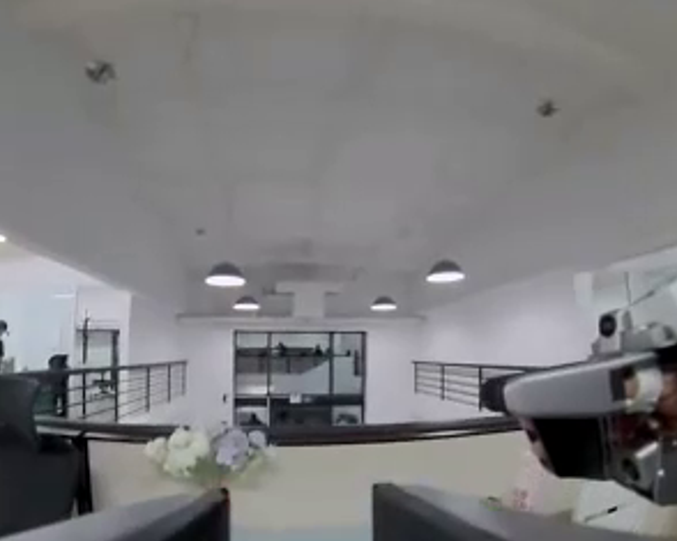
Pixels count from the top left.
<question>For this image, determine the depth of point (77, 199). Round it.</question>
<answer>276 cm</answer>
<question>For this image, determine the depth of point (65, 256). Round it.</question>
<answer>277 cm</answer>
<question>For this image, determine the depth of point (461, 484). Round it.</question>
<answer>90 cm</answer>
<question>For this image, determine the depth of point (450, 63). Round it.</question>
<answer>274 cm</answer>
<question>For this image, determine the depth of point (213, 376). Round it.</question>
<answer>678 cm</answer>
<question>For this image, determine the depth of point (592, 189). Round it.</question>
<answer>354 cm</answer>
